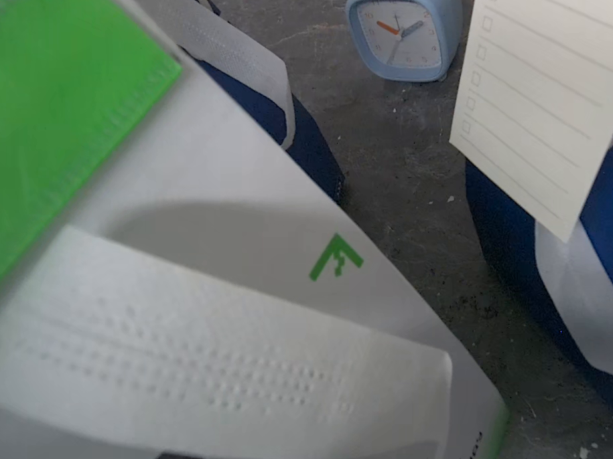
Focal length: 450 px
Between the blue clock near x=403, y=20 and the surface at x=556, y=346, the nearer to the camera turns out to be the surface at x=556, y=346.
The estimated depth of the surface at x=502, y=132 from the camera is 15.0 centimeters.
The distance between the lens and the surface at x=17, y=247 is 8.1 centimeters.
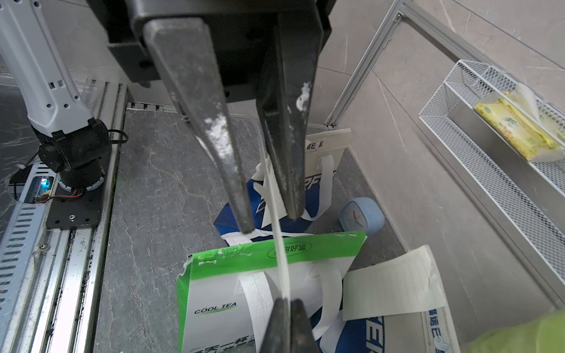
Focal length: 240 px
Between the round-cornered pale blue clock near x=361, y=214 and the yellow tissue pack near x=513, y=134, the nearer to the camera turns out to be the yellow tissue pack.
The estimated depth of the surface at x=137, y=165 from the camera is 54.5 centimeters.
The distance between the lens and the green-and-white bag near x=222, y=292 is 24.1 centimeters.
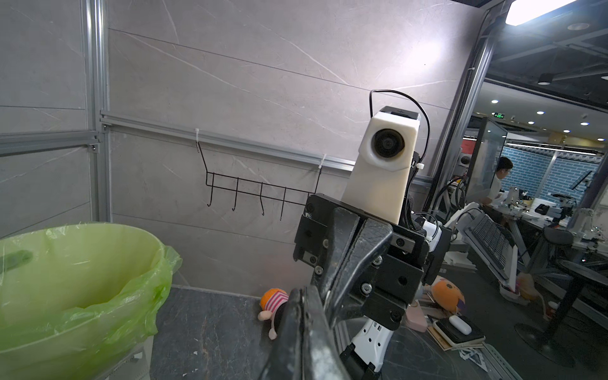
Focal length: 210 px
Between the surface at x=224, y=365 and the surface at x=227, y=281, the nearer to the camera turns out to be the surface at x=224, y=365.
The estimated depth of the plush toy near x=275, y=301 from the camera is 65.4 centimeters.
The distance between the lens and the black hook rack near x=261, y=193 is 69.5 centimeters.
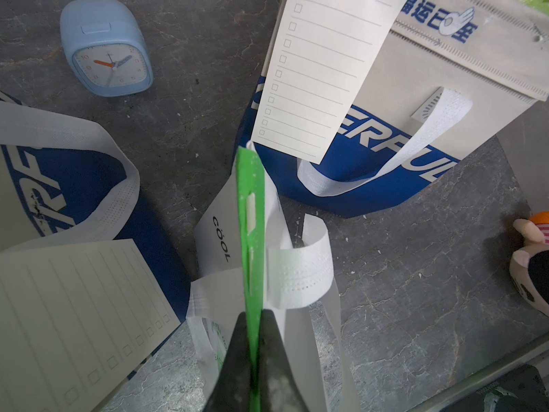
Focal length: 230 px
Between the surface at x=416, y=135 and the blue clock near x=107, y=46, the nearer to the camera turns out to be the surface at x=416, y=135.
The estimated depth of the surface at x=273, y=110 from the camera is 19.4 centimeters.
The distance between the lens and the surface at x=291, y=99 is 18.6 centimeters.
